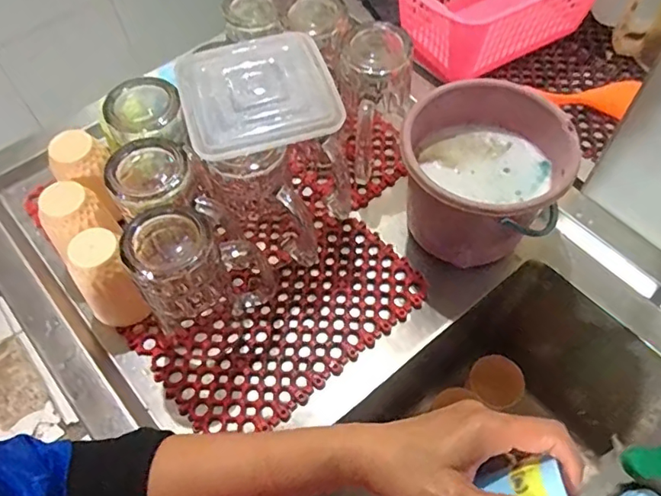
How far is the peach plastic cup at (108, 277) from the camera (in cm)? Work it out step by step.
Opposite edges: (83, 230), (126, 326)
Physical span ≈ 11.0 cm
Span in the image = √((126 − 83)² + (326 − 230)²) = 105 px
Focal length ≈ 520 px
Distance = focal length × physical span ÷ span in the image = 520 × 11.0 ÷ 105 = 54.5 cm
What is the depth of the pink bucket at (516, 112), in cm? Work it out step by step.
Opposite edges: (487, 79), (487, 264)
Physical span ≈ 20.6 cm
Span in the image = 264 − 79 = 185 px
Distance = focal length × physical span ÷ span in the image = 520 × 20.6 ÷ 185 = 57.9 cm
